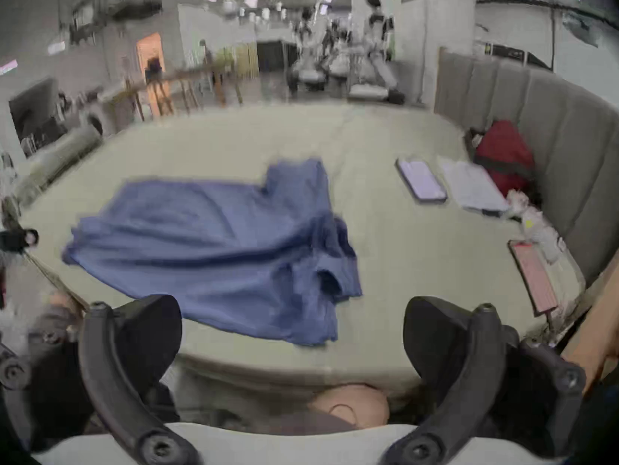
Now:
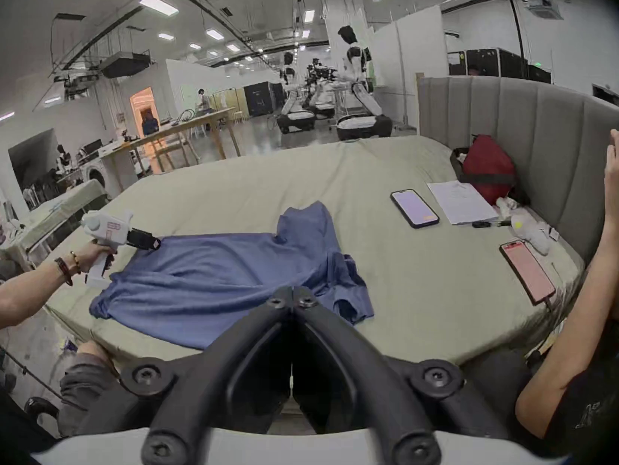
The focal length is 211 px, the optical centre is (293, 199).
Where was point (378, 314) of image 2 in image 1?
[366, 294]
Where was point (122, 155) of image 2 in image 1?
[122, 101]
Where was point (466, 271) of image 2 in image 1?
[469, 262]
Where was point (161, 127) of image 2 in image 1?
[165, 74]
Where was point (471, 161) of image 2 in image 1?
[487, 144]
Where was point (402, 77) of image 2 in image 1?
[423, 54]
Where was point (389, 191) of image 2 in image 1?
[395, 158]
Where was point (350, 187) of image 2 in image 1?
[353, 148]
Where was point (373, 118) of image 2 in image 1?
[386, 91]
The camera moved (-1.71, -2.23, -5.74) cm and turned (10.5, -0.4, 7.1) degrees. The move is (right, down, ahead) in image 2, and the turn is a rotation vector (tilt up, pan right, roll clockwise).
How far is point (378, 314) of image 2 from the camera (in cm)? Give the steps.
In image 1: (366, 294)
Lens distortion: too large to triangulate
Estimated depth ≈ 28.5 cm
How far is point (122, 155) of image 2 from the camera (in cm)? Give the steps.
In image 1: (122, 101)
Lens distortion: too large to triangulate
Estimated depth ≈ 228.7 cm
